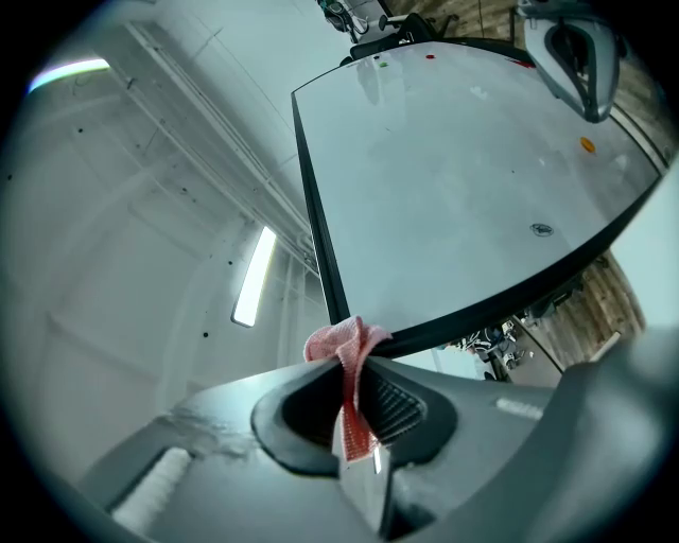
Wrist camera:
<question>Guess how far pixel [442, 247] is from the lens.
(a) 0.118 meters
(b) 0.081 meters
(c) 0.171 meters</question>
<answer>a</answer>
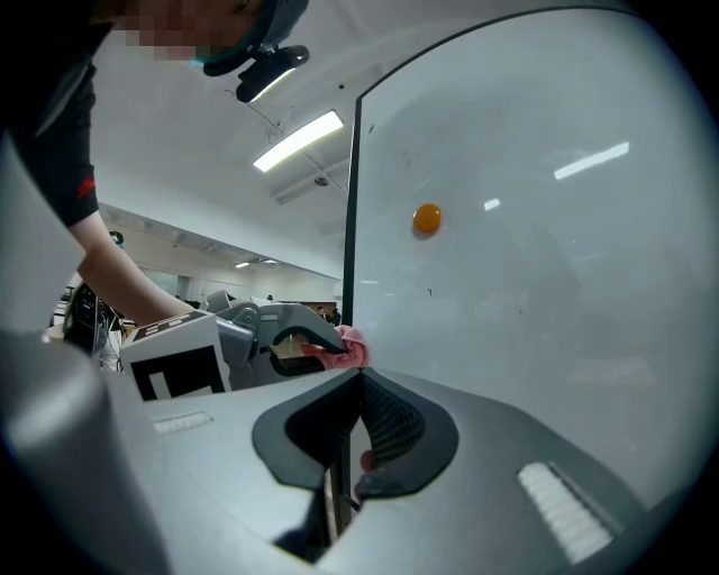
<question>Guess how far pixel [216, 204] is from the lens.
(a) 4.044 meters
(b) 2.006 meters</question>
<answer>b</answer>
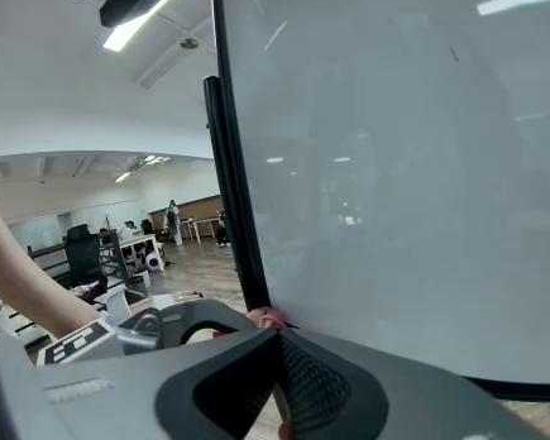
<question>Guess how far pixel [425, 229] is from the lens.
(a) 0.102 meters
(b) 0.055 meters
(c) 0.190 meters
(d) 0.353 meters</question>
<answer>a</answer>
